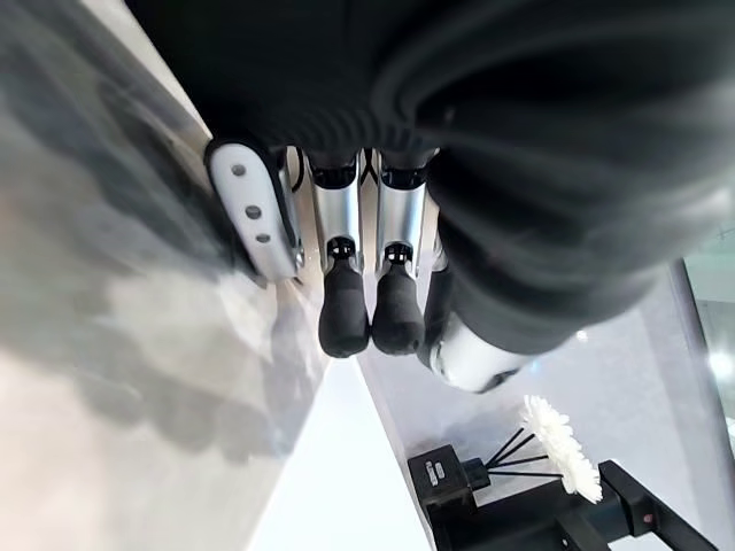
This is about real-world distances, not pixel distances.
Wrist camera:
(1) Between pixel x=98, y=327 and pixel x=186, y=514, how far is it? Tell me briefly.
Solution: Roughly 4.2 centimeters.
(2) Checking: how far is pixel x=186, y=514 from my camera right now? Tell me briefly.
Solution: 7.5 centimeters or so.
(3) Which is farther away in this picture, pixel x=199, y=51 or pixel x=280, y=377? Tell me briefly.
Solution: That's pixel x=280, y=377.
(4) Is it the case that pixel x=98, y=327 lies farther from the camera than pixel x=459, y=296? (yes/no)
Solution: no
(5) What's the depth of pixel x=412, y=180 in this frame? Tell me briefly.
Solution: The depth is 12.4 centimeters.
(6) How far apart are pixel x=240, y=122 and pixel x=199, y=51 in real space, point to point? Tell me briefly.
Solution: Approximately 1.5 centimeters.
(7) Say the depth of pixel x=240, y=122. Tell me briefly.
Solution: 7.3 centimeters from the camera.
